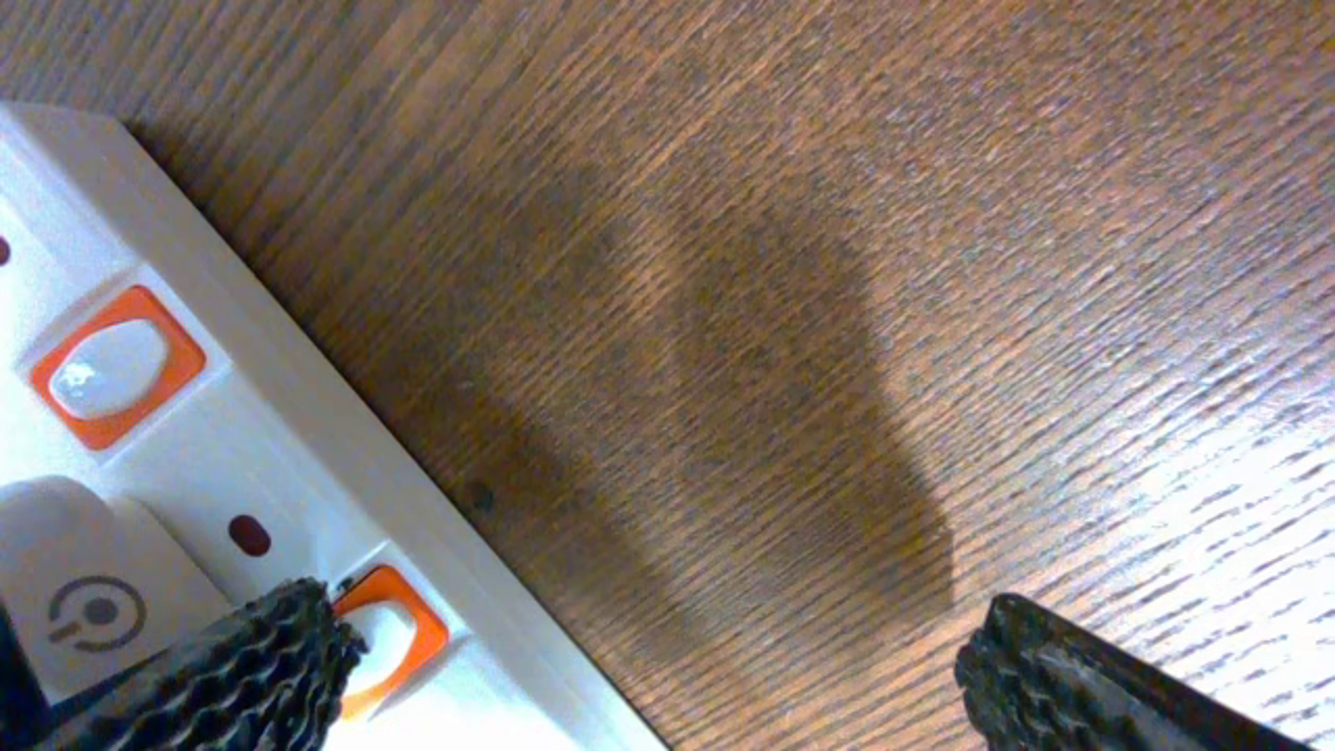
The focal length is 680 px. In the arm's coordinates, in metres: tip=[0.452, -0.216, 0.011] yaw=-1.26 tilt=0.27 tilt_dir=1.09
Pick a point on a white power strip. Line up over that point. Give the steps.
White power strip: pixel (261, 445)
Where the gripper would land: (684, 553)
Gap right in the image: about -0.058 m
Gap up in the image: about 0.023 m
Image right, in the arm's axes = (cos(yaw), sin(yaw)) = (cos(-1.26), sin(-1.26)) = (0.306, -0.952)
Image up, in the arm's axes = (-sin(yaw), cos(yaw)) = (0.952, 0.306)
Move = gap right * image right + gap up * image up = -0.058 * (0.306, -0.952) + 0.023 * (0.952, 0.306) = (0.004, 0.062) m
Goal = tip + move = (0.452, -0.216) + (0.004, 0.062) = (0.456, -0.154) m
Length of the move = sqrt(0.004^2 + 0.062^2) = 0.062 m
Lined up before the move (within 0.02 m)? 0.062 >= 0.02, so no
